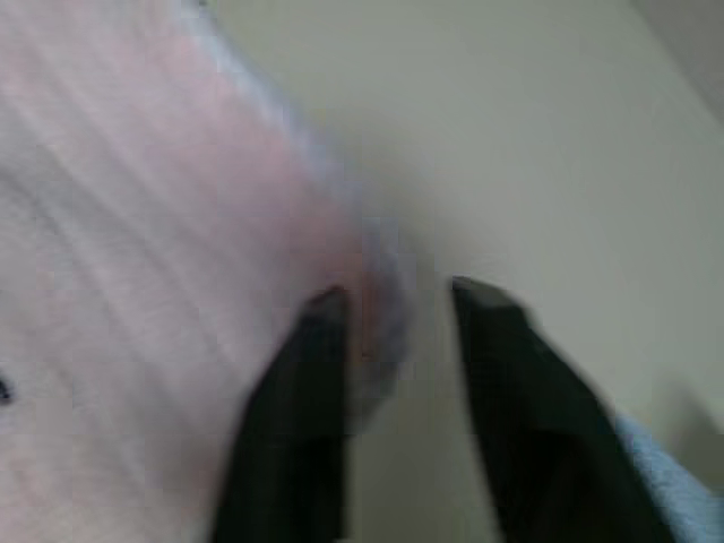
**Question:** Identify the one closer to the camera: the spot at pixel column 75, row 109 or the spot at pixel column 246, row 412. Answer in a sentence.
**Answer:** Looking at the spot at pixel column 75, row 109 and the spot at pixel column 246, row 412, the camera sits closer to the spot at pixel column 246, row 412.

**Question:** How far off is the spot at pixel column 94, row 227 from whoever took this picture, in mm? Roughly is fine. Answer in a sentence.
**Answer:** The z-distance from the camera to the spot at pixel column 94, row 227 is 95 millimetres.

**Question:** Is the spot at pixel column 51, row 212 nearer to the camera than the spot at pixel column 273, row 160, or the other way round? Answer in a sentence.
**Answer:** Between the spot at pixel column 273, row 160 and the spot at pixel column 51, row 212, the one closer to the camera is the spot at pixel column 51, row 212.

